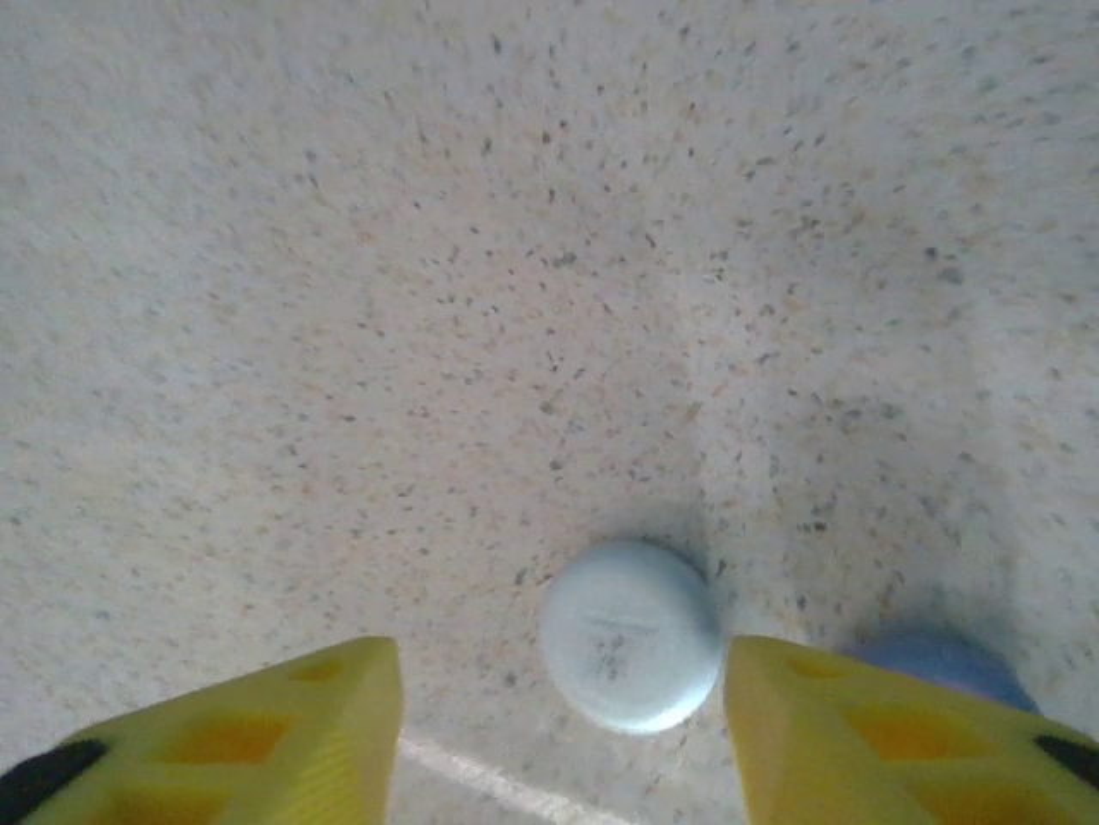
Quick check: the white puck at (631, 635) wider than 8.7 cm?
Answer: no
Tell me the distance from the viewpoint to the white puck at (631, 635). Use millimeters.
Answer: 170 mm
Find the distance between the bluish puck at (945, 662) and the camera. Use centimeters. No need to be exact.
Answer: 15 cm
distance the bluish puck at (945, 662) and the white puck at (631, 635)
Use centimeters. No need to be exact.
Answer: 7 cm
